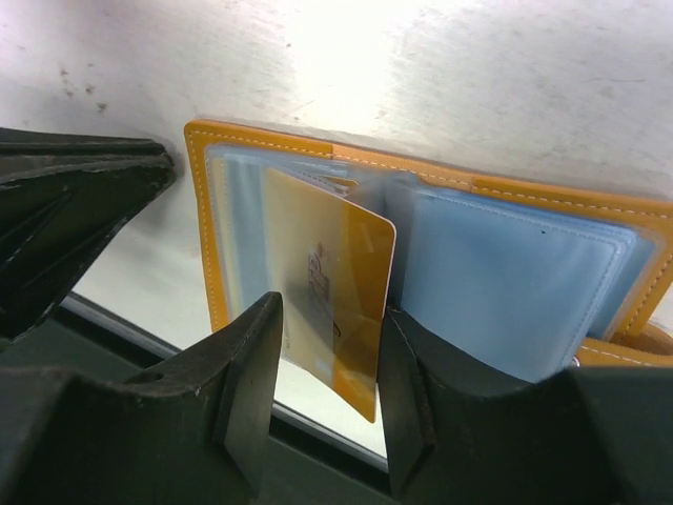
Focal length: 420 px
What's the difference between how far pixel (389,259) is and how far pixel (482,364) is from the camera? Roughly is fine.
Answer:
3 centimeters
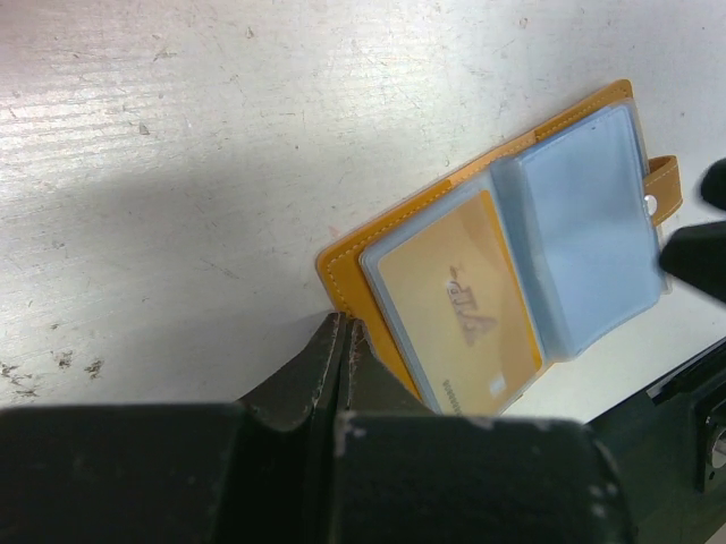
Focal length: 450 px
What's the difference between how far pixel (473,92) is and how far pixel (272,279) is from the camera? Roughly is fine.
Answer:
2 centimeters
